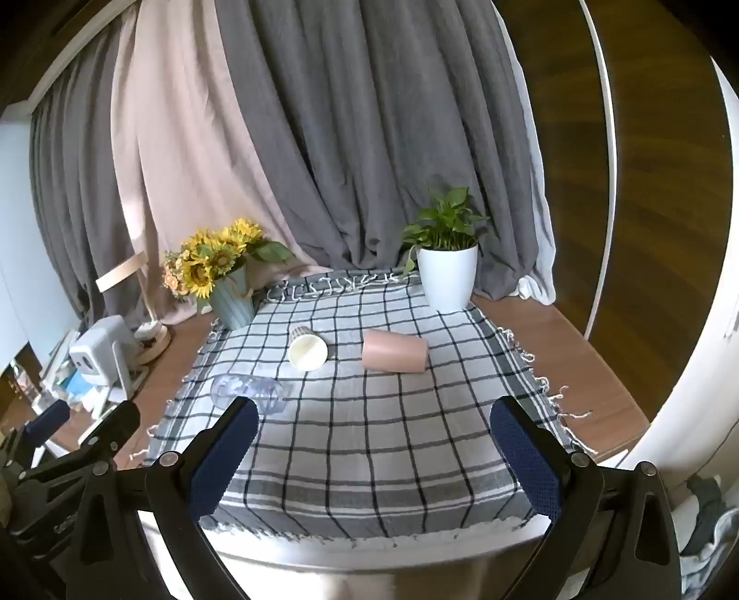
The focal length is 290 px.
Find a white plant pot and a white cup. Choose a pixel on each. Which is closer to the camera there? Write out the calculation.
White plant pot: pixel (447, 272), depth: about 58.2 cm
White cup: pixel (306, 346), depth: about 52.3 cm
Depths: 52.3 < 58.2
Closer to the camera: white cup
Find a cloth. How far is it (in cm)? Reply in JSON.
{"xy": [360, 453], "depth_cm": 36.9}
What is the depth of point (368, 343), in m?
0.478
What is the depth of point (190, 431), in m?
0.417
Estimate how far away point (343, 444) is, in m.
0.386
